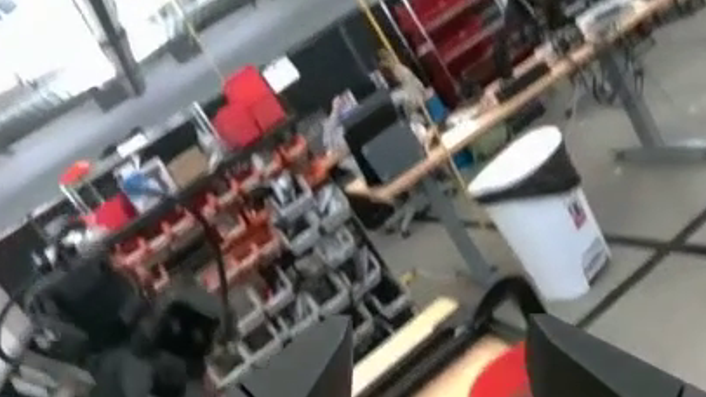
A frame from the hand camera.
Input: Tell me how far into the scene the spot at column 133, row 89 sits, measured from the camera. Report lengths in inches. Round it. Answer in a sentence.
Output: The depth of the spot at column 133, row 89 is 190 in.
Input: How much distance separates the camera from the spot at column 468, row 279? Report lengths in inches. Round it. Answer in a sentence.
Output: The camera is separated from the spot at column 468, row 279 by 117 in.
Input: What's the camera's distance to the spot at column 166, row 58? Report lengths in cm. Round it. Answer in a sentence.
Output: The spot at column 166, row 58 has a depth from the camera of 482 cm.
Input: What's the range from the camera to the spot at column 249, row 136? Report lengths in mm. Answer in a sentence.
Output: The spot at column 249, row 136 has a depth from the camera of 2291 mm.
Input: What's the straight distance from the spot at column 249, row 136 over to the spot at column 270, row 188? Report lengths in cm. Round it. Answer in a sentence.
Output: The distance of the spot at column 249, row 136 from the spot at column 270, row 188 is about 22 cm.
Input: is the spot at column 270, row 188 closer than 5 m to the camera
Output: yes
